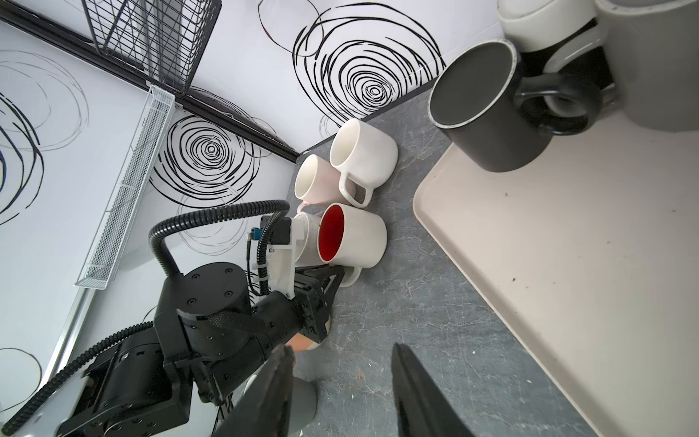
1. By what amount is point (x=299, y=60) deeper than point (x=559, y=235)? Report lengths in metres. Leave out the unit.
0.286
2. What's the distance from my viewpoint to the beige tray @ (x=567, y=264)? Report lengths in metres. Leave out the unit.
0.205
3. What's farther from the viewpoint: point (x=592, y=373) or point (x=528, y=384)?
point (x=528, y=384)
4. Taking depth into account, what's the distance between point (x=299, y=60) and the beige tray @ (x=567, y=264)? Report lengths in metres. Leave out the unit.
0.527
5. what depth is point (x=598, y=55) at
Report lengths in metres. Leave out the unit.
0.174
